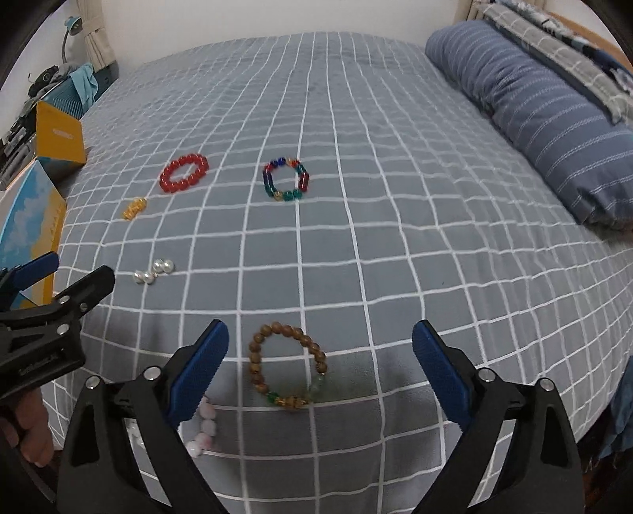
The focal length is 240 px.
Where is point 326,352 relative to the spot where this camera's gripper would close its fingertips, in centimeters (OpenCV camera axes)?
(0.1, 3.1, 3.5)

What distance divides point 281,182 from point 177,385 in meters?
0.227

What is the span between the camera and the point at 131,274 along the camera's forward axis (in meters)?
0.186

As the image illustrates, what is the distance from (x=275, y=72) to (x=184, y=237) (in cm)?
57.5

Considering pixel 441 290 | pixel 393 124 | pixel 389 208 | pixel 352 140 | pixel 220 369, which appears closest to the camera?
pixel 220 369

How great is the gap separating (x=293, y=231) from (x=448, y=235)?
15.3cm

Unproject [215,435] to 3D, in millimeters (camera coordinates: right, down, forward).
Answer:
(-74, 121, 122)

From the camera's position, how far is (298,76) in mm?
499

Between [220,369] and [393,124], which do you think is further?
[393,124]

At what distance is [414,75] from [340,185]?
0.649 metres

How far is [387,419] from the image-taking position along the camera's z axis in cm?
13.8

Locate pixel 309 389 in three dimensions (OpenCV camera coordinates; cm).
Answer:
(-0.9, 9.0, 14.9)

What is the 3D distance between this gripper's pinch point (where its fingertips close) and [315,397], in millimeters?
61

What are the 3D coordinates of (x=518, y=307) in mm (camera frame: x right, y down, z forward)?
(196, 50, 182)

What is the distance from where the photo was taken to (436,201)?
246mm

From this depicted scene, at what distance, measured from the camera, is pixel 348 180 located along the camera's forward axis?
0.257 meters

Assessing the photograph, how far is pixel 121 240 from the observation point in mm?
204

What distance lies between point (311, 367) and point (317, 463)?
0.232 ft

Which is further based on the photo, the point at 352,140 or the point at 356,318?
the point at 352,140

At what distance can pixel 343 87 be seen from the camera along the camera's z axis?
462mm

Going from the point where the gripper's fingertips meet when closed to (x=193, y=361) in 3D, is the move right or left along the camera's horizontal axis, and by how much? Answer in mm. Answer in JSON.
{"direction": "left", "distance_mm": 50}

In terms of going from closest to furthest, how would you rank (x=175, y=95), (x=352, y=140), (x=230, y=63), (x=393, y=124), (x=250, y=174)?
1. (x=250, y=174)
2. (x=352, y=140)
3. (x=393, y=124)
4. (x=175, y=95)
5. (x=230, y=63)

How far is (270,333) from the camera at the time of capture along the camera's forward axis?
0.168 meters

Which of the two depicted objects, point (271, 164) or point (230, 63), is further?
point (230, 63)

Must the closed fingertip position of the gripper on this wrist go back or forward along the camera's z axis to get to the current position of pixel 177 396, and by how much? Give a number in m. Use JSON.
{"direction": "back", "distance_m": 0.069}

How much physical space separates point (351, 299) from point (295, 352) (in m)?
0.059

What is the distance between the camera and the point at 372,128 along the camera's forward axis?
0.340 m
